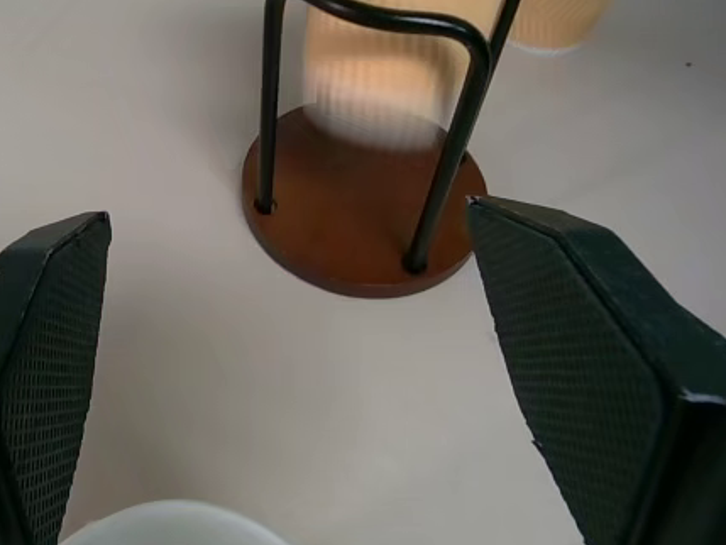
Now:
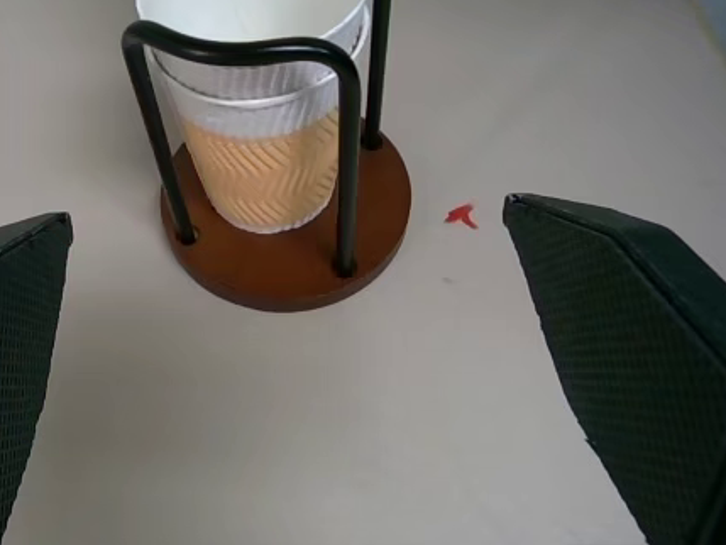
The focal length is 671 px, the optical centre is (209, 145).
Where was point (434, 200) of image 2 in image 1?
hidden
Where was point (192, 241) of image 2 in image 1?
[268, 212]
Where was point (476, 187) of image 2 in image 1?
hidden
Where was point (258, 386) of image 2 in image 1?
[303, 357]
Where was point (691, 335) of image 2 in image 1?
on the gripper
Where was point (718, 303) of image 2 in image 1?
on the gripper
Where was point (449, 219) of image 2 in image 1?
hidden
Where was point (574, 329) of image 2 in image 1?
on the gripper
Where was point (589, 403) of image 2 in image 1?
on the gripper
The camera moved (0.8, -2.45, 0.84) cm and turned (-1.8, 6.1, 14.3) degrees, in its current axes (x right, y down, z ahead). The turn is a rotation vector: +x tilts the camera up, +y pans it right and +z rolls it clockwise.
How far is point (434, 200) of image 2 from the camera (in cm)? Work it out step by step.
In image 1: hidden, so can't triangulate
Estimated depth ≈ 27.4 cm
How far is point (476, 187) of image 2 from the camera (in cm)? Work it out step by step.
In image 1: hidden, so can't triangulate
Estimated depth ≈ 27.5 cm
